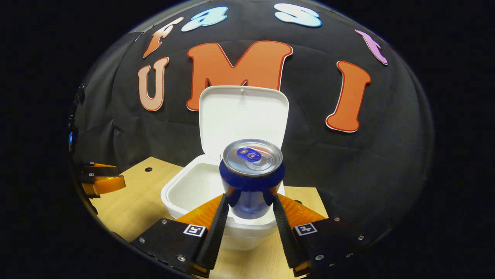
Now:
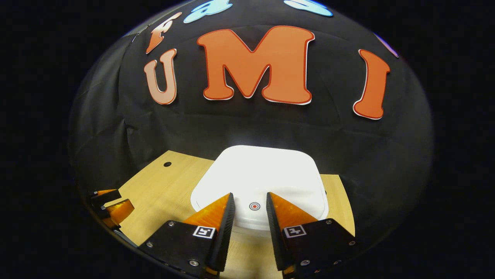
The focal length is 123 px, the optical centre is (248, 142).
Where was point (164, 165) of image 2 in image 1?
[145, 170]
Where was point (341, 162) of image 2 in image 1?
[316, 175]
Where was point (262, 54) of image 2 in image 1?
[241, 69]
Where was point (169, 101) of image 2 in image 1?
[156, 108]
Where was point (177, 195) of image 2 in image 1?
[156, 198]
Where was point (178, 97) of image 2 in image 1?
[164, 105]
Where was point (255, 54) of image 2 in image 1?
[235, 69]
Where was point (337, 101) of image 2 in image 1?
[309, 115]
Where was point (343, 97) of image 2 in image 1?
[317, 110]
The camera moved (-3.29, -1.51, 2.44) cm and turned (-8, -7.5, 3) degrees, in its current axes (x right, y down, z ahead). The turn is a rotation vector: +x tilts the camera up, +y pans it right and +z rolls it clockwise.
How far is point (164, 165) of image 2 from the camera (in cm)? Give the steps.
Match in image 1: (145, 170)
Lens distortion: too large to triangulate
Estimated depth: about 62.5 cm
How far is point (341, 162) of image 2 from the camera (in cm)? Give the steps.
Match in image 1: (316, 175)
Lens distortion: too large to triangulate
Estimated depth: about 43.1 cm
